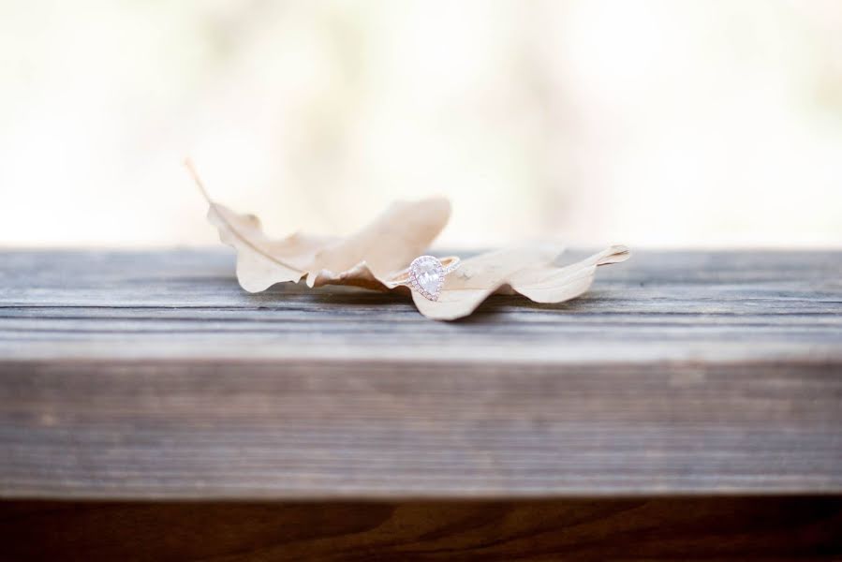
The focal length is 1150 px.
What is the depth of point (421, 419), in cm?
23.2
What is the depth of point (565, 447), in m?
0.233
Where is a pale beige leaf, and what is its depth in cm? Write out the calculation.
Location: (397, 252)
Edges: (221, 237), (622, 259)
Size in the image = sqrt((622 - 221)^2 + (259 - 237)^2) = 402 px
Real size: about 10.7 cm
Distance from the camera = focal length * real size / size in the image = 1150 * 10.7 / 402 = 30.6 cm
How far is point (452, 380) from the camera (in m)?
0.233
